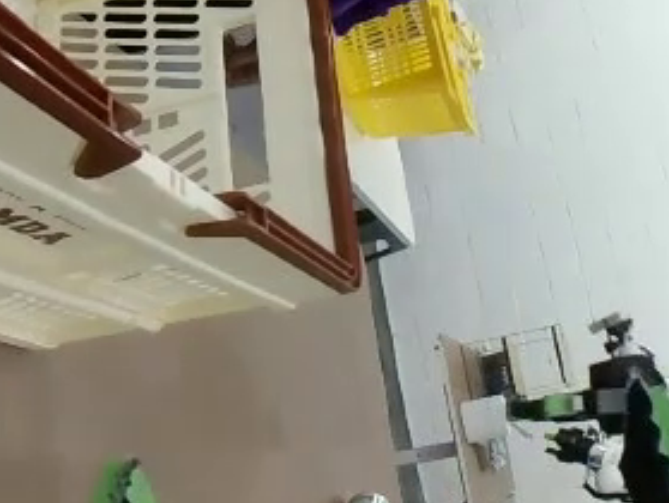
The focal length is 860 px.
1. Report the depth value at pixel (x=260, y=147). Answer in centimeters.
It's roughly 49.0 centimeters from the lens.
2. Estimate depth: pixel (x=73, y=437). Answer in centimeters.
Around 49.8 centimeters.
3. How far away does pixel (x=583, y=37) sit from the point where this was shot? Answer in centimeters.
426.7 centimeters from the camera.
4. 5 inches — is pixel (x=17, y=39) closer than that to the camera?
nope
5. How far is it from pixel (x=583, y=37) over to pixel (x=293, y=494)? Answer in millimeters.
approx 3948 millimeters
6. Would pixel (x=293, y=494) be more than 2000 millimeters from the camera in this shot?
nope
